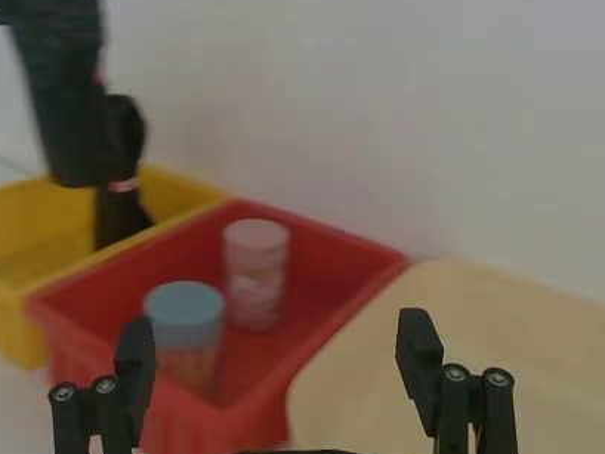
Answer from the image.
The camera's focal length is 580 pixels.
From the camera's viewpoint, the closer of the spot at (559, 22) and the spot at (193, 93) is the spot at (559, 22).
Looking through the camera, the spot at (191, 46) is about 21.0in away.
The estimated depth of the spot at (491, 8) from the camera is 15.7in.
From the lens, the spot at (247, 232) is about 18.0in away.
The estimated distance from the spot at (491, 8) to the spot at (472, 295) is 8.3in.
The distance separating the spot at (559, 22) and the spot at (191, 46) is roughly 12.2in.
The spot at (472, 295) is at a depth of 18.2in.
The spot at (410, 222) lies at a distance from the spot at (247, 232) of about 5.2in.
